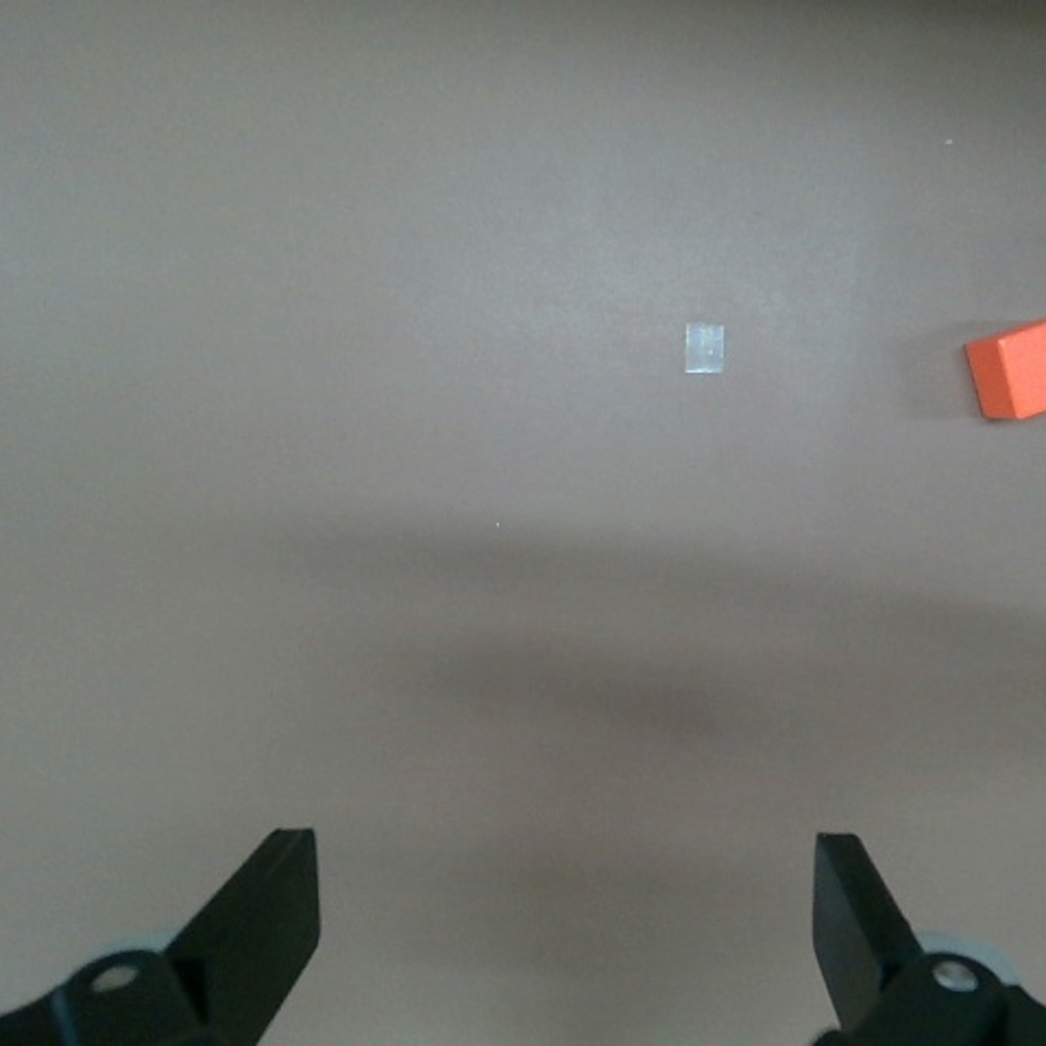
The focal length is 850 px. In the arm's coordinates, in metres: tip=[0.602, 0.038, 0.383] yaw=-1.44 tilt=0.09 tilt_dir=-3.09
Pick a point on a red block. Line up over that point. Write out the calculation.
Red block: pixel (1034, 369)
Spot straight below the gripper: (609, 523)
Gap right in the image ≈ 0.245 m
Gap up in the image ≈ 0.092 m
Image right, in the arm's axes = (cos(yaw), sin(yaw)) = (cos(-1.44), sin(-1.44)) = (0.130, -0.991)
Image up, in the arm's axes = (-sin(yaw), cos(yaw)) = (0.991, 0.130)
Move = gap right × image right + gap up × image up = 0.245 × (0.130, -0.991) + 0.092 × (0.991, 0.130) = (0.123, -0.231) m
New position = tip + move = (0.602, 0.038) + (0.123, -0.231) = (0.725, -0.193) m
Length of the move = √(0.123² + (-0.231)²) = 0.262 m
Lined up already (within 0.02 m)? 0.262 ≥ 0.02, so no
